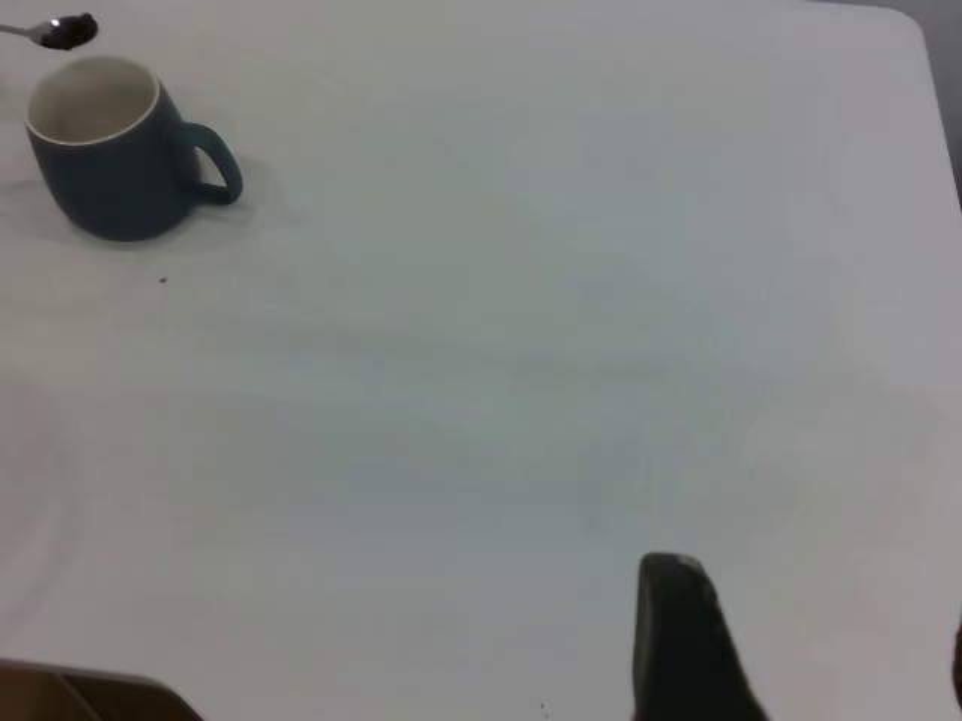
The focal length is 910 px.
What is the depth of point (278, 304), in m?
0.578
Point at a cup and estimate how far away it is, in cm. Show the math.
Position in the image: (113, 149)
Edges: (45, 180), (182, 118)
Span in the image = sqrt((182 - 45)^2 + (180 - 118)^2) = 150 px
Physical span ≈ 9.0 cm
Depth = focal length * physical span / span in the image = 910 * 9.0 / 150 = 54.6 cm
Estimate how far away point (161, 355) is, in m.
0.558
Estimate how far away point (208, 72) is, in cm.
69.6
